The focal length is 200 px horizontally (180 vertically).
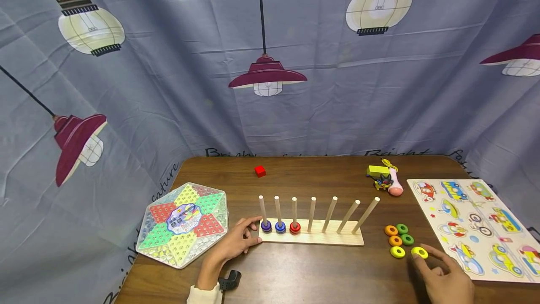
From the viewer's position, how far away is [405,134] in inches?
26.50

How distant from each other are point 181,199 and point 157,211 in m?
0.08

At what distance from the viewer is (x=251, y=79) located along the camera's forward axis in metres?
0.51

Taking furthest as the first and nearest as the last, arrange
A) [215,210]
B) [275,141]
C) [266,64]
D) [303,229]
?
[275,141], [215,210], [303,229], [266,64]

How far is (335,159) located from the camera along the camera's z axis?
2.460ft

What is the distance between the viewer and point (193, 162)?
2.540 feet

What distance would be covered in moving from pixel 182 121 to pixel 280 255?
540 mm

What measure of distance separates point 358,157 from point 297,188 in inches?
10.98

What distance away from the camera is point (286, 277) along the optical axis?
48.5 cm

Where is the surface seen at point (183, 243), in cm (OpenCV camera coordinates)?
(-23.0, 28.2, 55.4)

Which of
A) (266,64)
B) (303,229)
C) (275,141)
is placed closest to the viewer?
(266,64)

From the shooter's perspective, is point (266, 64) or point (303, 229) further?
point (303, 229)

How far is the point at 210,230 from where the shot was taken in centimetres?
57.9

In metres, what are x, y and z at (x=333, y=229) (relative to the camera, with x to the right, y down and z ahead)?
(0.189, 0.237, 0.551)

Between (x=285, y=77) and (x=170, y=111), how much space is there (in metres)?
0.37

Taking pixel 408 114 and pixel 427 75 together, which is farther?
pixel 408 114

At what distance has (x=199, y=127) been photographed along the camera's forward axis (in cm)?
69.2

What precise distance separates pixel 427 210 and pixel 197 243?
66.7 cm

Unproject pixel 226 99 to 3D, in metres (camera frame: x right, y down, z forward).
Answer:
(-0.112, -0.168, 0.568)

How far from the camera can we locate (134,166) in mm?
538

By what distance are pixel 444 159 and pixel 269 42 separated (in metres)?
0.76

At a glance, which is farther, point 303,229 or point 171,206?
point 171,206

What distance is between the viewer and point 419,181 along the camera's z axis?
642 mm
